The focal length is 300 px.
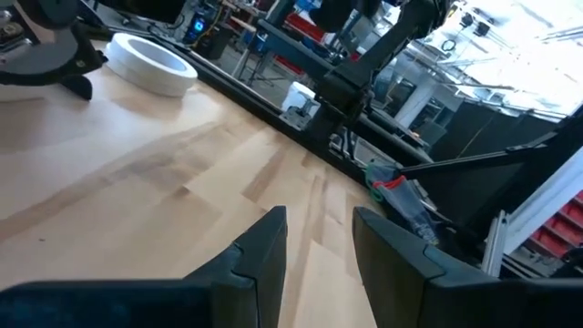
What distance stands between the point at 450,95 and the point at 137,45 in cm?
483.7

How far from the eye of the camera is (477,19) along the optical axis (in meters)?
4.087

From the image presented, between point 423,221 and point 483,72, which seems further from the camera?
point 483,72

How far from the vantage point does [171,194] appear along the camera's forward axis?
24.5 cm

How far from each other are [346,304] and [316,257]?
5.1 cm

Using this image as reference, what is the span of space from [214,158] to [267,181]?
0.225 ft

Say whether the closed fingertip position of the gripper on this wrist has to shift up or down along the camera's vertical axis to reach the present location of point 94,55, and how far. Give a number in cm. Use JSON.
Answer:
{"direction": "up", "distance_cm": 8.7}

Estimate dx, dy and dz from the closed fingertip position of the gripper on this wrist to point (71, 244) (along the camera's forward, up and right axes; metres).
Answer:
(0.053, -0.024, -0.134)

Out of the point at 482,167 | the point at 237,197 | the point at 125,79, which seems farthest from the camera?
the point at 482,167

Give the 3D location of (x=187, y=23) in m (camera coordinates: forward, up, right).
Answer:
(4.528, 2.220, -1.654)

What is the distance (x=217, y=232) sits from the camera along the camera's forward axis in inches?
9.31

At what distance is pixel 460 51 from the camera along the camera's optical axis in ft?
13.970

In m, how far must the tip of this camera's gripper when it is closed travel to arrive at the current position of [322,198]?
0.306

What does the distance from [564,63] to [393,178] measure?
4.766 m

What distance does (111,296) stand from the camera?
0.034 metres

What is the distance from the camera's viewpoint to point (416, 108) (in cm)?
456.9

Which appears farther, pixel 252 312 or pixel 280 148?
pixel 280 148

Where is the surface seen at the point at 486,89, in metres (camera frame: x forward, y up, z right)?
(4.211, 1.110, 2.778)

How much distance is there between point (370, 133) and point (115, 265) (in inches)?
36.16

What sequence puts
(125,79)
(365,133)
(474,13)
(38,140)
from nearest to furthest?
(38,140) < (125,79) < (365,133) < (474,13)

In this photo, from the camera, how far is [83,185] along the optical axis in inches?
7.93

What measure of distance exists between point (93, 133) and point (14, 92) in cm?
6.7

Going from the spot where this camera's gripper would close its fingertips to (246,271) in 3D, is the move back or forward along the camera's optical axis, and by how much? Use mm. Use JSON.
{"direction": "back", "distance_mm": 49}

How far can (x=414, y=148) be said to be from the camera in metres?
1.044

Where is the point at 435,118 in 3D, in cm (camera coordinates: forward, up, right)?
(451.2, 73.6, 217.8)

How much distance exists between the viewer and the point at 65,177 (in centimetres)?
19.9

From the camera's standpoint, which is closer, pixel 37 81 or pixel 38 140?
pixel 37 81
